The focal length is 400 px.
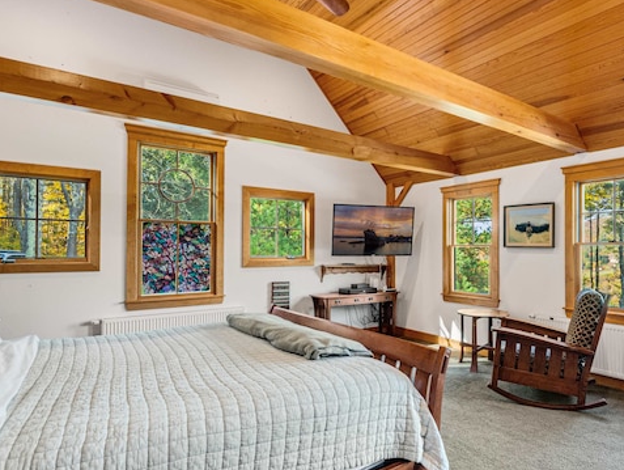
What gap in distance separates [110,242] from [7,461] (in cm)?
351

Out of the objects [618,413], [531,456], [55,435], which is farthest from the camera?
[618,413]

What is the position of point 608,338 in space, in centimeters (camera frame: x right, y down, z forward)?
(295, 103, 362)

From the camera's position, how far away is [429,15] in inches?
144

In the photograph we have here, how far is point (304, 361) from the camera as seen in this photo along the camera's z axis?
75.7 inches

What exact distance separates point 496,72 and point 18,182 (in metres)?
4.73

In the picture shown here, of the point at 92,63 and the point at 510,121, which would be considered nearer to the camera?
the point at 510,121

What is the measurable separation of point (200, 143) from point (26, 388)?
3.55 metres

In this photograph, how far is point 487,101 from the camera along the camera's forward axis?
9.96ft

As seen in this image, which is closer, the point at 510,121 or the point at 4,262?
the point at 510,121

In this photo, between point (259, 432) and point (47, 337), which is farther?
point (47, 337)

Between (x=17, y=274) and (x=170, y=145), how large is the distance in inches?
75.5

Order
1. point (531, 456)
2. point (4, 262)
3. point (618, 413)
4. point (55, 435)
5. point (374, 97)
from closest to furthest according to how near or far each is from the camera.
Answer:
1. point (55, 435)
2. point (531, 456)
3. point (618, 413)
4. point (4, 262)
5. point (374, 97)

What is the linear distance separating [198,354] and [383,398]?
1038mm

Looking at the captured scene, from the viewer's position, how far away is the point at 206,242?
194 inches

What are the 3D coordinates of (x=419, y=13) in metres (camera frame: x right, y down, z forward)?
(1.03, -2.08, 3.71)

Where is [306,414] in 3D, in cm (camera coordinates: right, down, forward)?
(-1, 69, 153)

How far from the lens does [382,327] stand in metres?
5.87

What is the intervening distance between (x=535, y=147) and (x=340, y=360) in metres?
3.78

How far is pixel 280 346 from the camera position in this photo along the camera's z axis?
86.6 inches

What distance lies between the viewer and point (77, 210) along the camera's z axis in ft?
14.2

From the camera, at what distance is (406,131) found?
5.34 meters

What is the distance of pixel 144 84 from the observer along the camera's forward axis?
459 centimetres
